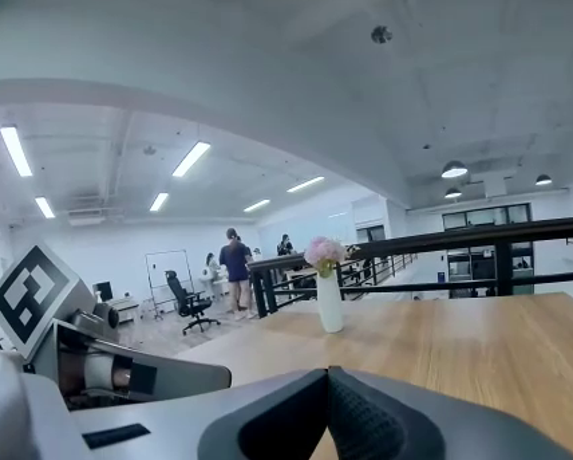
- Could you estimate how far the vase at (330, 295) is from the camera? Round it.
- 0.6 m
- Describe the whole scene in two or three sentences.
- A wooden table with flowers in a white vase stands beside a dark railing in a bright, white-walled indoor space. Beyond it are a black office chair, a few people and some desks under long ceiling lights. Dark gripper jaws fill the bottom of the view, and a black-and-white patterned marker is at the left.
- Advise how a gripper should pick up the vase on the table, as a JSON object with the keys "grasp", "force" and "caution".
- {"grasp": "close the jaws around the sides of the vase's body, below the flowers", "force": "gentle but firm, as it may be fragile", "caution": "keep it upright and avoid crushing the flowers"}
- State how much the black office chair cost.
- Can't tell from the photo.
